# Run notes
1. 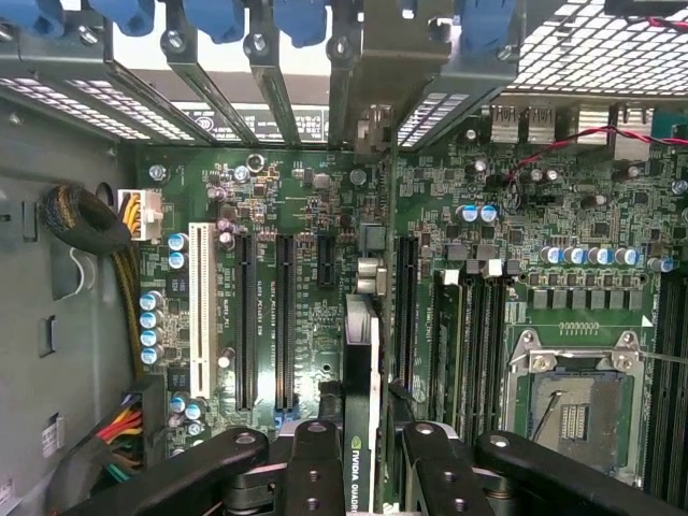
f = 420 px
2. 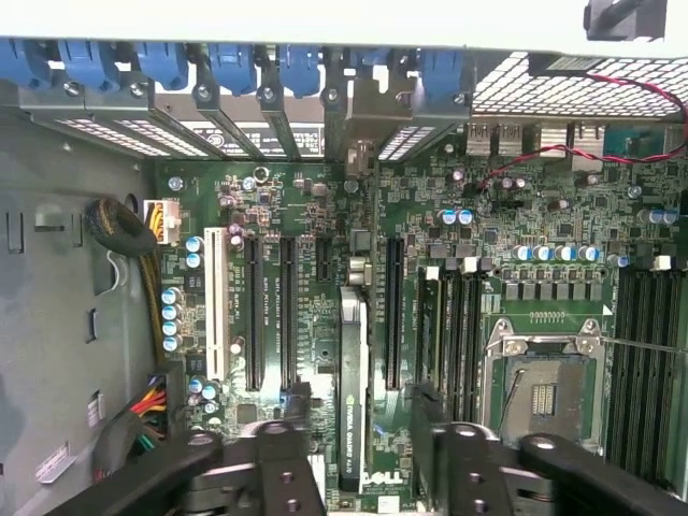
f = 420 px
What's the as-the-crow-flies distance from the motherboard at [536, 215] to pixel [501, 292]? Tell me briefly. 5.1 centimetres or so.
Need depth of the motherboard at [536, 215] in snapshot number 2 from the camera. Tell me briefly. Around 25.1 centimetres.
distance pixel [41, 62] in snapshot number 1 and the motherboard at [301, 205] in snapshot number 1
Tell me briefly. Estimated: 12.5 centimetres.
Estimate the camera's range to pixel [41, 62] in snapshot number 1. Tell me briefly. It's 10.3 centimetres away.
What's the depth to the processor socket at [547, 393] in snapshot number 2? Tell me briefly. The camera is 26.0 centimetres from the processor socket at [547, 393] in snapshot number 2.
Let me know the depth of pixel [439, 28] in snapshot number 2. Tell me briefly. Around 9.3 centimetres.
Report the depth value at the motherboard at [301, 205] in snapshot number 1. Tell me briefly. The motherboard at [301, 205] in snapshot number 1 sits about 21.5 centimetres away.
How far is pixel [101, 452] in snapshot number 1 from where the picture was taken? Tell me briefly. Close to 16.9 centimetres.
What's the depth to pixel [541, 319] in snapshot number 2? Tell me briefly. Close to 25.6 centimetres.
